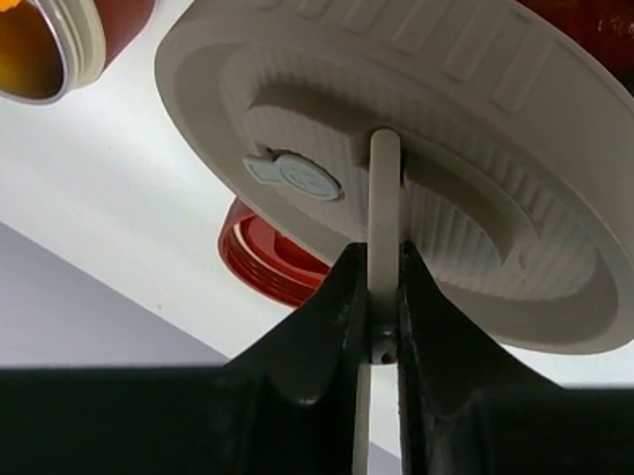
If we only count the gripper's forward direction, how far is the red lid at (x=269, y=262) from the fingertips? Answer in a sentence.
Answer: In the pointing direction, the distance still to close between the jaws and the red lid at (x=269, y=262) is 9.6 cm.
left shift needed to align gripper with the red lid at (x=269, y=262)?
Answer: yes
